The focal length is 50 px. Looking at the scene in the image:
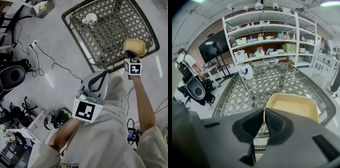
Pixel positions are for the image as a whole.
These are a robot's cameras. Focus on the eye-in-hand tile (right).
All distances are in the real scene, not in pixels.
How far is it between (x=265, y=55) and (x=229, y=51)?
1.443 m

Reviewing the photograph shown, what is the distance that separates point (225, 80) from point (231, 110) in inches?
84.28

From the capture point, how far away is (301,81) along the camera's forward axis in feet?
0.795

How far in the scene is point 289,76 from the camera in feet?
1.004

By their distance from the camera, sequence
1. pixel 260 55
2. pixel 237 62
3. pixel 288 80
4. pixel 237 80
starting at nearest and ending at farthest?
1. pixel 288 80
2. pixel 237 80
3. pixel 260 55
4. pixel 237 62

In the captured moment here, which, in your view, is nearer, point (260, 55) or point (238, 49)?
point (260, 55)

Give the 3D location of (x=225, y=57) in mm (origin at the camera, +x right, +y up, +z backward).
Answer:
(-1288, 1075, -1794)

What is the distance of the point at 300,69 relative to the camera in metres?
1.420

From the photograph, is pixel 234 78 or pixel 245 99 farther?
pixel 234 78

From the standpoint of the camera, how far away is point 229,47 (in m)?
1.092

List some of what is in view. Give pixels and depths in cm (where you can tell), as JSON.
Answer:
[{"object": "table", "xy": [269, 82], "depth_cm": 31.9}, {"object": "container", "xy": [293, 106]}]

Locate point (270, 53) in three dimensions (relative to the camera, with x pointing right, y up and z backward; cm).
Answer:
(38.5, 83.9, -117.0)

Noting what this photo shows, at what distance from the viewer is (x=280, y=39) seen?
935mm

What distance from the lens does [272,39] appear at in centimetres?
97.4

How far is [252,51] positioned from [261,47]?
1.580ft

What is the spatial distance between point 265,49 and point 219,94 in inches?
87.65

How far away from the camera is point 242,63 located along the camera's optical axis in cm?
196.5

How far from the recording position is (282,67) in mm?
435
